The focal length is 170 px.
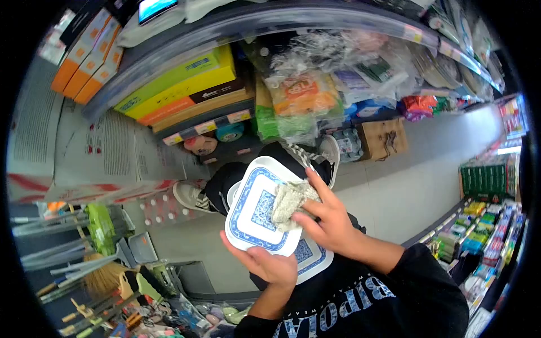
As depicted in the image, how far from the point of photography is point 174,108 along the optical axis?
41.3 cm

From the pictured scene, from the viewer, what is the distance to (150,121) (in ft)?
1.396

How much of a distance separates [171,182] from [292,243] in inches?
24.43

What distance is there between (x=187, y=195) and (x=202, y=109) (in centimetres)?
40.5

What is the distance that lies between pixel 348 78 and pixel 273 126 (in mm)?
273

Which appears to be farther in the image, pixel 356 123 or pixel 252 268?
pixel 356 123

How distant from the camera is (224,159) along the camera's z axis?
3.023 feet

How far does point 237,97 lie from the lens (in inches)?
19.33

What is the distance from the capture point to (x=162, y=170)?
61.9 centimetres

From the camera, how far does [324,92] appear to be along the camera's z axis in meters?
0.386

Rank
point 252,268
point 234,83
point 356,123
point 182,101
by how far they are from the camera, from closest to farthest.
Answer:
point 252,268, point 182,101, point 234,83, point 356,123

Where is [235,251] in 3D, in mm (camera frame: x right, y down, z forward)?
(-49, 110, 228)

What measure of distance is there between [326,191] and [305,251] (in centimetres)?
19.0

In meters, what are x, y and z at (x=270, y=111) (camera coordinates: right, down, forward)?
(0.002, -0.175, 0.457)

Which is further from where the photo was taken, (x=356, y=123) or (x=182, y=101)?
(x=356, y=123)

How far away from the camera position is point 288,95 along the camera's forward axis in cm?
39.8

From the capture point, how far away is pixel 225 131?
77.9 centimetres

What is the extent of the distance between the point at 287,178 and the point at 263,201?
61 mm

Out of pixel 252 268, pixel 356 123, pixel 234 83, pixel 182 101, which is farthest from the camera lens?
pixel 356 123

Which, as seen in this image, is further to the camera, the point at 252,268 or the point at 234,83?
the point at 234,83

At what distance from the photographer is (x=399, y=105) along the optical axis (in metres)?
0.770

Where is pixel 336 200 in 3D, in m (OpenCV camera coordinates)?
(0.116, 0.045, 0.285)

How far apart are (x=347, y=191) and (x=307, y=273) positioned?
74.8 centimetres
